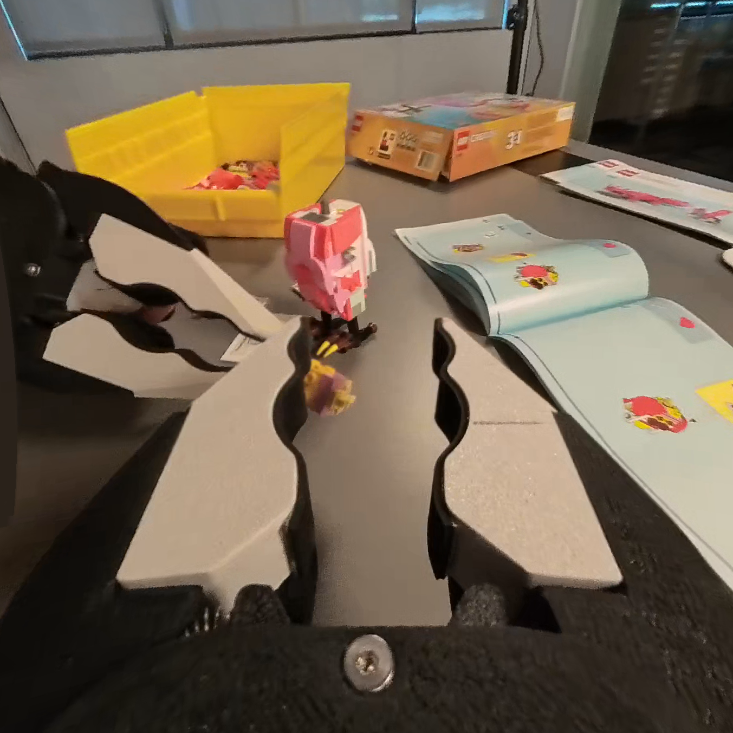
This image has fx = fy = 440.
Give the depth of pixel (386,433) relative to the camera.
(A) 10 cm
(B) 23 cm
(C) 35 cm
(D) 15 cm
(B)
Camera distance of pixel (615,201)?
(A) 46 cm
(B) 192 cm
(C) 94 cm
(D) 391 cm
(A)
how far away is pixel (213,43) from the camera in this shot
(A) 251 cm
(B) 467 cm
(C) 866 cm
(A)
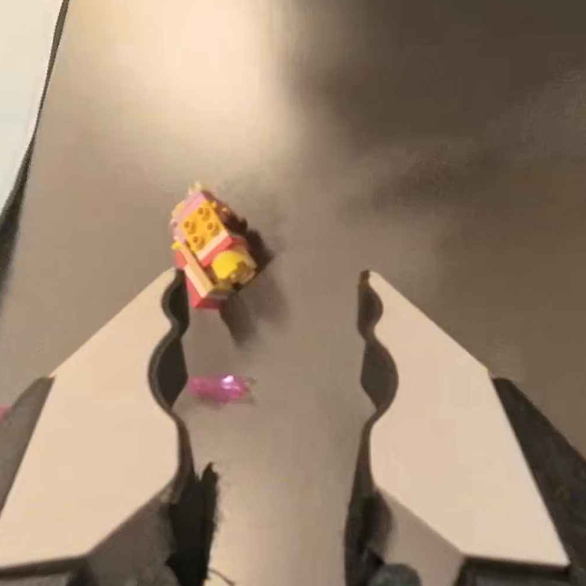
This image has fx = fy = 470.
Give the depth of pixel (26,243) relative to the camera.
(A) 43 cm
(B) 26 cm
(B)
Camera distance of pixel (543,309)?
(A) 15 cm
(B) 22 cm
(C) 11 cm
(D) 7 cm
(A)
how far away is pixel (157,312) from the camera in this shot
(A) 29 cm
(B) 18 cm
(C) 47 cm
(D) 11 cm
(D)
